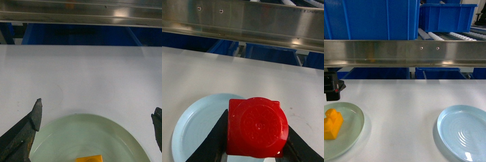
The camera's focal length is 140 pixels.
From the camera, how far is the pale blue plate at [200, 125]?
The pale blue plate at [200, 125] is at a depth of 276 millimetres.
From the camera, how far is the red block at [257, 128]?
The red block at [257, 128] is at a depth of 64 millimetres.
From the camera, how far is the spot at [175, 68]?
The spot at [175, 68] is at a depth of 401 millimetres.
